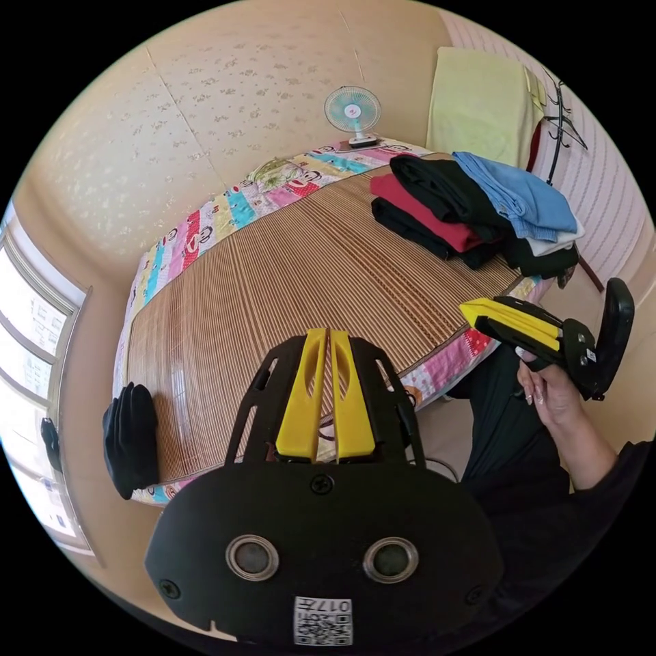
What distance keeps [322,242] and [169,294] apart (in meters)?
0.73

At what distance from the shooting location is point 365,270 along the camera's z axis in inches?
19.28

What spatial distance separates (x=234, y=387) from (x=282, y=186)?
3.487 feet

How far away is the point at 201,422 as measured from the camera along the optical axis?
408 mm

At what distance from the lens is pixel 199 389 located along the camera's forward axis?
1.474 feet

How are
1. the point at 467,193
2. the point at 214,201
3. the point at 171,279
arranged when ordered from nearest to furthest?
1. the point at 467,193
2. the point at 171,279
3. the point at 214,201

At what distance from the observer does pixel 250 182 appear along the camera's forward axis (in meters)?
1.04

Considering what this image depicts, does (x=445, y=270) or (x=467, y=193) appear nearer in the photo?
(x=467, y=193)

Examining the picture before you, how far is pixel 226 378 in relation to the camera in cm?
44.3

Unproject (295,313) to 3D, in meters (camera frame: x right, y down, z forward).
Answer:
(-0.087, -0.057, 0.477)

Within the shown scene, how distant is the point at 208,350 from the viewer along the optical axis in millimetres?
495

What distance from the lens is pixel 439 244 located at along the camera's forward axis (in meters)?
0.44

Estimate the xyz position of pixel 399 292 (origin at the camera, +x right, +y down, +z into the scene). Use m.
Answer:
(0.165, -0.103, 0.437)

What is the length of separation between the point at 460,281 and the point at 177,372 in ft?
2.81

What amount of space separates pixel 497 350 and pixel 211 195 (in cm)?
183.7

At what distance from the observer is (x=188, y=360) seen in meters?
0.50

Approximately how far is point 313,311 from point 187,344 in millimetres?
439

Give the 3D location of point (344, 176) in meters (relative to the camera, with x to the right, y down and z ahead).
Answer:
(0.072, -0.793, 0.770)

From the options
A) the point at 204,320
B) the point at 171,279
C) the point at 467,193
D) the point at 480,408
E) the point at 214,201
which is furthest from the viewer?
the point at 214,201

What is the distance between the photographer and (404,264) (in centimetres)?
47.0

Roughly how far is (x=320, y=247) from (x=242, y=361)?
40.6cm

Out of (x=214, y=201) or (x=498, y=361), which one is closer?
(x=498, y=361)

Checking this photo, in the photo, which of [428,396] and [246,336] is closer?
[428,396]
